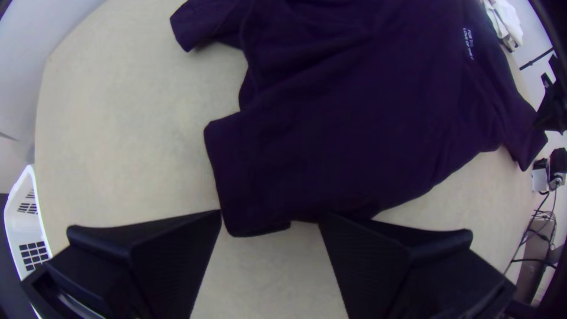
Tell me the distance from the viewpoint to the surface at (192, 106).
0.157 m
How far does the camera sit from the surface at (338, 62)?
0.128 m
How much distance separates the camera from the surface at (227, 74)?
0.159 m
